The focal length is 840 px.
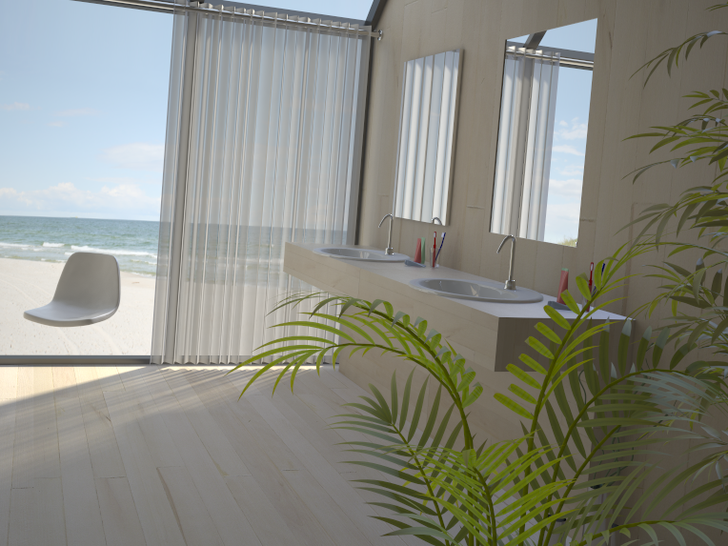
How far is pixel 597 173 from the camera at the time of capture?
312cm

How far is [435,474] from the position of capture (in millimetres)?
1558

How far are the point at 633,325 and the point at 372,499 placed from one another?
1.13 meters

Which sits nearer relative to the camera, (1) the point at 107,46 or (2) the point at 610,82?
(2) the point at 610,82

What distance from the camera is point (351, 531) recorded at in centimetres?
289

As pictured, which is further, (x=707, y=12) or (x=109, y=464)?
(x=109, y=464)

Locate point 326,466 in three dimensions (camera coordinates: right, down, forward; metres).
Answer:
(-0.16, 0.79, 3.50)

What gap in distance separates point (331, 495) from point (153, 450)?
31.7 inches

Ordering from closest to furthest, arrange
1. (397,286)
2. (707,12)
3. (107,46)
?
1. (707,12)
2. (397,286)
3. (107,46)

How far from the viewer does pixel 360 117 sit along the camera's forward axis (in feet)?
16.7

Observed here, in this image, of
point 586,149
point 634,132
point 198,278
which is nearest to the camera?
point 634,132

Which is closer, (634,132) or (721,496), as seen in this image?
(721,496)

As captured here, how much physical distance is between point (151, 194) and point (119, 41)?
2.71 metres

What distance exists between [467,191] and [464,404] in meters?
2.69

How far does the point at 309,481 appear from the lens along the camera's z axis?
3.31 metres

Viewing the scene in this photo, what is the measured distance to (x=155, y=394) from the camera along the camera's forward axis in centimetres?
433

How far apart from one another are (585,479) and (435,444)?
1.54 metres

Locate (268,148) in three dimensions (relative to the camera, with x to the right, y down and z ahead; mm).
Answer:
(-566, -737, 4929)

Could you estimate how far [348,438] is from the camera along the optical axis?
3885 mm

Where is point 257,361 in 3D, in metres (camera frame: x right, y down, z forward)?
(-0.63, 0.53, 5.05)

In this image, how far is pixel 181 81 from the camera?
15.3 feet

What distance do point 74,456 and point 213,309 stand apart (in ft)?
5.62

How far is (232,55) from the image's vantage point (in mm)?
4787
